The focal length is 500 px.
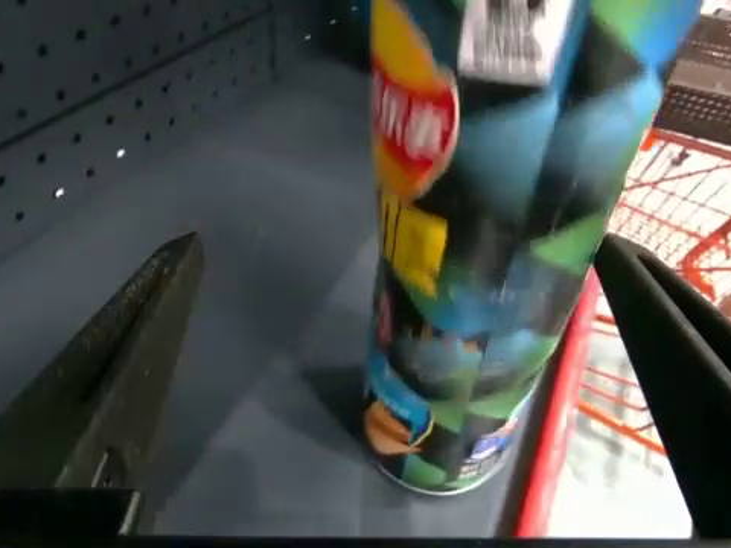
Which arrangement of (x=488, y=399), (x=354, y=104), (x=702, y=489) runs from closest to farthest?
(x=702, y=489)
(x=488, y=399)
(x=354, y=104)

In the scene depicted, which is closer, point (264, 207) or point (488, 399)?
point (488, 399)

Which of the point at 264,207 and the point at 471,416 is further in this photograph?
the point at 264,207

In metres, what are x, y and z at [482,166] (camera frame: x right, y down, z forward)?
(0.024, -0.022, 0.102)

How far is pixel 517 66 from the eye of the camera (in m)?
0.089

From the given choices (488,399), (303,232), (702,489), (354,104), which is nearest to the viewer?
(702,489)

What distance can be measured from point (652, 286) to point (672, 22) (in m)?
0.049

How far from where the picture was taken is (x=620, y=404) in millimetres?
1230

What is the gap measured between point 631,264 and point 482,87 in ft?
0.169

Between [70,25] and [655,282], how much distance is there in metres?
0.304

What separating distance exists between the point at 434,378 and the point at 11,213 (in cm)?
24.3

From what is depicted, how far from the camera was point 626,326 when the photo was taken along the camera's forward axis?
0.109 m

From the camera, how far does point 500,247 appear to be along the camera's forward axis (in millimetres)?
114

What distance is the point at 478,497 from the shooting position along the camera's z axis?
20.3 centimetres

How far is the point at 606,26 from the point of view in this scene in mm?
83

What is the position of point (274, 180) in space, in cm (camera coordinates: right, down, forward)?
(-6.1, -6.3, 33.4)

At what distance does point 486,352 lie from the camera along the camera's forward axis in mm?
138

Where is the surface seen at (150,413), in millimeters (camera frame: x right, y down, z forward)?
(-39, 25, 90)

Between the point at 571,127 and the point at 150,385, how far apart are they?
9.2cm

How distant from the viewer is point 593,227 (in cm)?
11.4

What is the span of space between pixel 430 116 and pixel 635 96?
38 millimetres

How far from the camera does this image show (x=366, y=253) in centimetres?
29.5

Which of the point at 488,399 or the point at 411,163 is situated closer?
the point at 411,163
